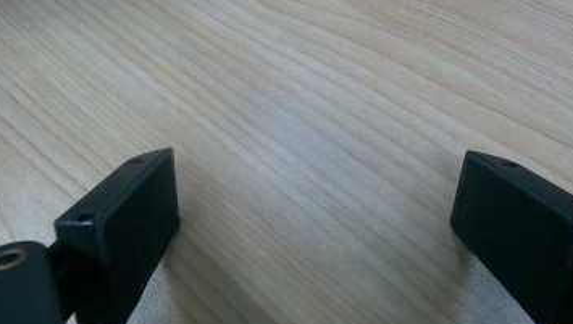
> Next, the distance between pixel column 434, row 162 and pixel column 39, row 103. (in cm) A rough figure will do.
Approximately 14cm
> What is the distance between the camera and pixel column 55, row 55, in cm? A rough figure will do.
Approximately 13cm
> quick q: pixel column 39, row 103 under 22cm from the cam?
Yep
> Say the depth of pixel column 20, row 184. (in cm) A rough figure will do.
Approximately 11cm
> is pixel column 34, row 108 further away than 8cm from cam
Yep
